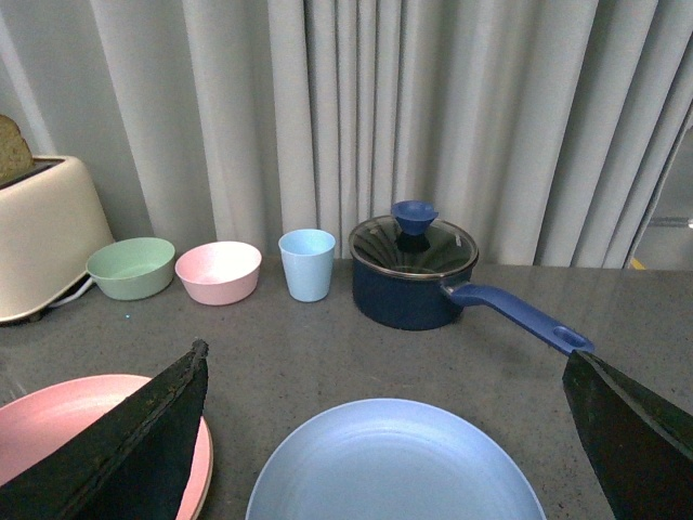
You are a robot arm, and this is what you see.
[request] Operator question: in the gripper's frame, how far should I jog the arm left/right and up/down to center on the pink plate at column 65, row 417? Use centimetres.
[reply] left: 27.9, then down: 26.2
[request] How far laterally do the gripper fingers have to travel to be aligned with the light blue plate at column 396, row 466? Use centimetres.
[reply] right: 3.5
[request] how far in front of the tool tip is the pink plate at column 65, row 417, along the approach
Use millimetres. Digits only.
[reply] 205
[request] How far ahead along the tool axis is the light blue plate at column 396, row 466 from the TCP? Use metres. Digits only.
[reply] 0.162
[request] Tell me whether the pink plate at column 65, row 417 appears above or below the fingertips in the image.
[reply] below
